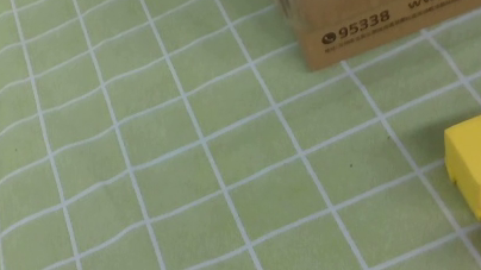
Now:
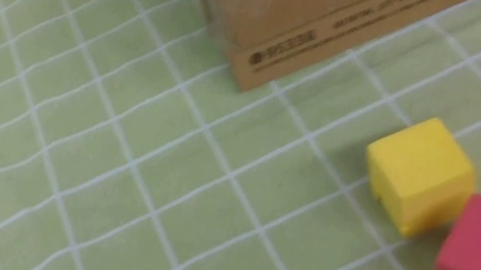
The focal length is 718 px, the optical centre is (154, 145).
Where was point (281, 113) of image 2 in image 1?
[353, 93]
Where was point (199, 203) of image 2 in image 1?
[270, 182]
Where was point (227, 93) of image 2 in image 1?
[298, 72]
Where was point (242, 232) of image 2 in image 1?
[313, 211]
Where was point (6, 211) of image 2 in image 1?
[81, 184]
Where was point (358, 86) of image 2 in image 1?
[432, 66]
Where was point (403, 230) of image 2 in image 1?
[479, 214]
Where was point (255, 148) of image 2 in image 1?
[326, 127]
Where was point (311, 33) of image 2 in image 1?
[385, 14]
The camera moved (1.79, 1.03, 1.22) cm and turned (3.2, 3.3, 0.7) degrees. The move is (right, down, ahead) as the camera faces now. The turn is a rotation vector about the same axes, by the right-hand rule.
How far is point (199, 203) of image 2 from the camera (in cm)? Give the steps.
In image 1: (270, 182)
Lens distortion: small
Corrected for the turn = (270, 182) rotated by (-3.2, -3.3, -0.7) degrees = (229, 221)
Disparity in x = 229 − 199 = 30 px
Pixels from centre = 229 − 154 = 75 px
Depth = (focal length × move right − pixels from centre × move ahead) ÷ disparity = (718 × 1.79 − 75 × 1.22) ÷ 30 = (1285.22 − 91.5) ÷ 30 = 1193.72 ÷ 30 = 39.8 cm
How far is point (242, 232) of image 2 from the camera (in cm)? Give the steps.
In image 1: (313, 211)
Lens distortion: small
Corrected for the turn = (313, 211) rotated by (-3.2, -3.3, -0.7) degrees = (272, 249)
Disparity in x = 272 − 242 = 30 px
Pixels from centre = 272 − 154 = 118 px
Depth = (focal length × move right − pixels from centre × move ahead) ÷ disparity = (718 × 1.79 − 118 × 1.22) ÷ 30 = (1285.22 − 143.96) ÷ 30 = 1141.26 ÷ 30 = 38.0 cm
